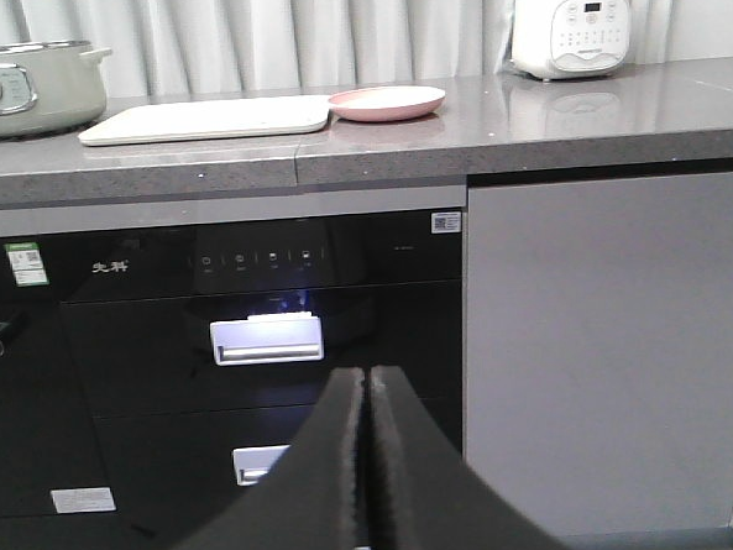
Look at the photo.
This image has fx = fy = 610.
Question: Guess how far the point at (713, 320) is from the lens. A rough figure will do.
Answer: It's about 91 cm away.

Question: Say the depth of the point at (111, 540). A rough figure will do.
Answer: Its depth is about 111 cm.

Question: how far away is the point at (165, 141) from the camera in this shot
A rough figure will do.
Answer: I'd say 92 cm.

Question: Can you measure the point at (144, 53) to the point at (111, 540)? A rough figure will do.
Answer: Just about 100 cm.

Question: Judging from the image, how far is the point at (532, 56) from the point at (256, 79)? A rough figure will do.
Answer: Looks like 60 cm.

